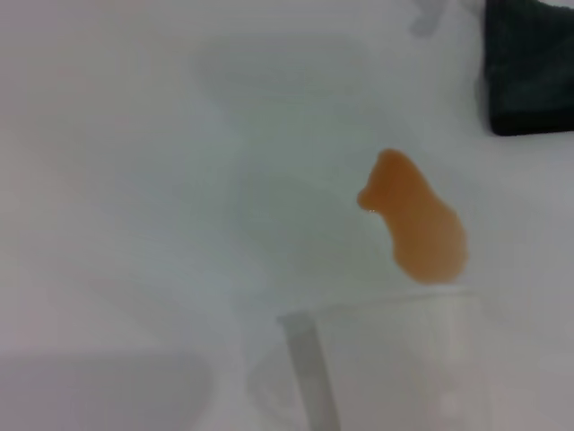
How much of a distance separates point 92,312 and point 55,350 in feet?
0.07

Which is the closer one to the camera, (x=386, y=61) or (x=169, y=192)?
(x=169, y=192)

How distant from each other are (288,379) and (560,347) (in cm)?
14.3

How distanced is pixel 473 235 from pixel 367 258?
0.06 metres

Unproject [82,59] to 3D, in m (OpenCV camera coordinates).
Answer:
(-0.112, -0.089, 0.311)

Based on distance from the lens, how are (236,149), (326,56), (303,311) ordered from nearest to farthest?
(303,311) → (236,149) → (326,56)

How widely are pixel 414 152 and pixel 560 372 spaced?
0.14 m

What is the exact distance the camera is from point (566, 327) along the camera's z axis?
0.944 feet

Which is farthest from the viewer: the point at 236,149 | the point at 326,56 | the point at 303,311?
the point at 326,56

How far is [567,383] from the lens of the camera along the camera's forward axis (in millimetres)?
274

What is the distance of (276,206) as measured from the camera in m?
0.29

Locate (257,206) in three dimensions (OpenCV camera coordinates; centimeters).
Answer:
(-1.2, -0.6, 28.9)

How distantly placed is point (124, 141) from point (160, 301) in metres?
0.09

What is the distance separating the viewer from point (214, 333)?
258 mm

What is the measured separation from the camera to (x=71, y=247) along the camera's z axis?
0.871 ft

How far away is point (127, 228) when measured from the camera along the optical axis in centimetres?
27.4

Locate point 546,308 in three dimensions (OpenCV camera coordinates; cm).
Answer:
(14.0, 4.8, 29.1)

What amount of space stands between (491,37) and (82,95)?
0.25 meters

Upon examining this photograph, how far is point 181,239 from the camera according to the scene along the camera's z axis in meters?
0.28

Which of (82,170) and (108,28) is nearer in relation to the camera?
(82,170)

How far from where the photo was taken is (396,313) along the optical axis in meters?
0.28

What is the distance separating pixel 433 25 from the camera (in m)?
0.36

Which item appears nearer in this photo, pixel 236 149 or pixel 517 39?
pixel 236 149
